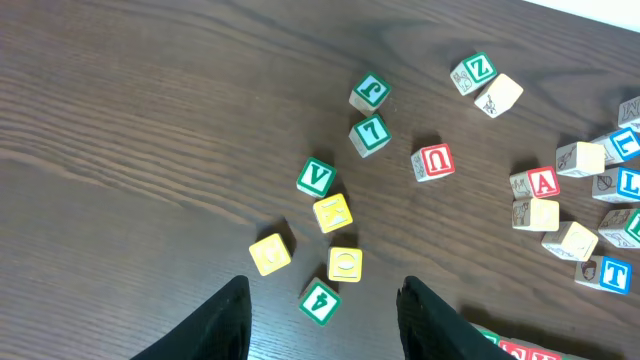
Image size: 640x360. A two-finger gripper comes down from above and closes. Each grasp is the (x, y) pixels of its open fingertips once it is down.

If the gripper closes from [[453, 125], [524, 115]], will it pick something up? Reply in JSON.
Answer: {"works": false, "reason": "slips"}

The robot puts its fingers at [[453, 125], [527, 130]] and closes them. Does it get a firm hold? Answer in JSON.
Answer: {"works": false, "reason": "misses"}

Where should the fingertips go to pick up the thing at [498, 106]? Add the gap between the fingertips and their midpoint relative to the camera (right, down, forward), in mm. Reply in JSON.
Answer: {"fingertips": [[438, 88], [482, 49]], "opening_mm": 76, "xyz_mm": [158, -127, 369]}

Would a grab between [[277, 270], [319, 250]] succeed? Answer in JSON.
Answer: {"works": false, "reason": "misses"}

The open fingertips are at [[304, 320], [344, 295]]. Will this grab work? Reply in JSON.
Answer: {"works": true}

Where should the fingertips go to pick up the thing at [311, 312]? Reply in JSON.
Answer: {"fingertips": [[297, 281], [340, 316]]}

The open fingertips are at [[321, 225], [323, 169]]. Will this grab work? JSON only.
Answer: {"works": false, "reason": "too_narrow"}

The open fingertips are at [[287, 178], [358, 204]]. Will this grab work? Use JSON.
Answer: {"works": true}

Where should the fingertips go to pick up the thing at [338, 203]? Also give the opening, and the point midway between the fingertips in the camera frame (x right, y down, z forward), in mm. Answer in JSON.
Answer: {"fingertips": [[296, 205], [346, 185]], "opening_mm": 55, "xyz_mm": [-1, 15, 333]}

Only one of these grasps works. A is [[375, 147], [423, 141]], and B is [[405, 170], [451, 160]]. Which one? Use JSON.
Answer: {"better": "B", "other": "slips"}

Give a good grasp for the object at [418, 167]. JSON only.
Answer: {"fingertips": [[420, 144], [439, 186]]}

